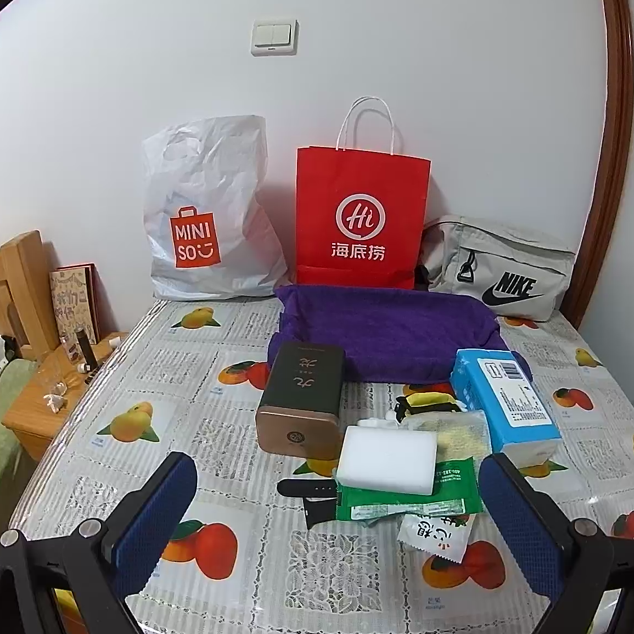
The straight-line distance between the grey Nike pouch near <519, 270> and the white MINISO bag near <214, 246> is 56 cm.
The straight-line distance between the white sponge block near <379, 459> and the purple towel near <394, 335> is 30 cm.
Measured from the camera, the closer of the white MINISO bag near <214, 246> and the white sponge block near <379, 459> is the white sponge block.
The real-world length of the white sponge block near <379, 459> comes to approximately 8 cm.
